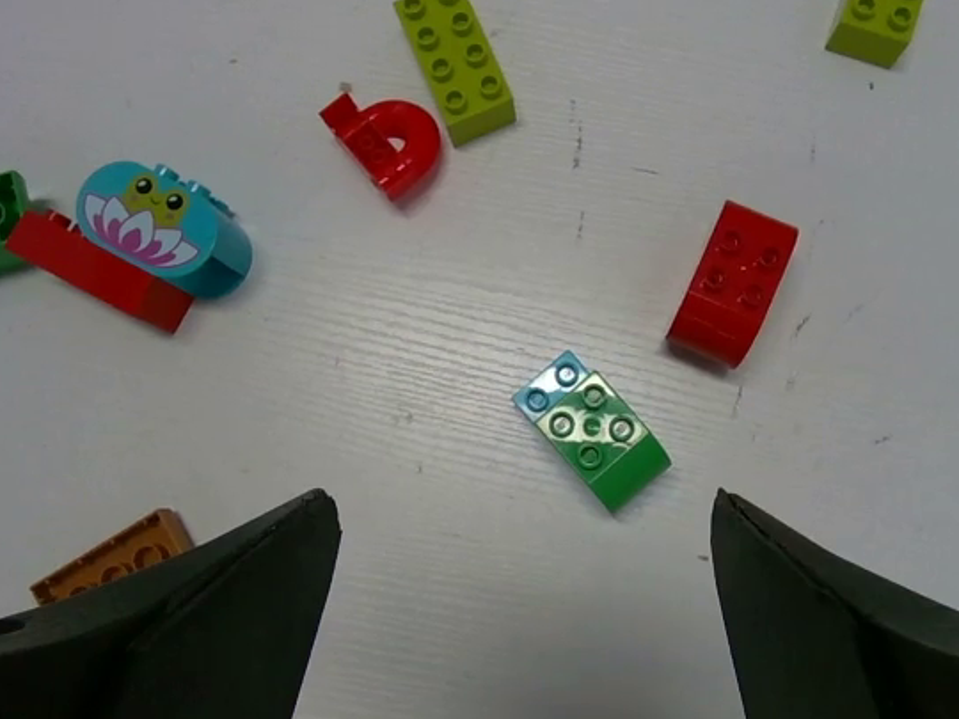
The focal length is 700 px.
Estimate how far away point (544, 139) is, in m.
0.315
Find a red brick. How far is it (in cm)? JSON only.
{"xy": [734, 283], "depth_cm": 27.0}
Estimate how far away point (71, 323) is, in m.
0.313
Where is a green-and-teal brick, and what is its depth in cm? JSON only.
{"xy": [594, 428], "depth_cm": 26.6}
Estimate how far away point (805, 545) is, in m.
0.110
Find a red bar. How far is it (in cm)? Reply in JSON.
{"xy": [100, 274], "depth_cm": 28.2}
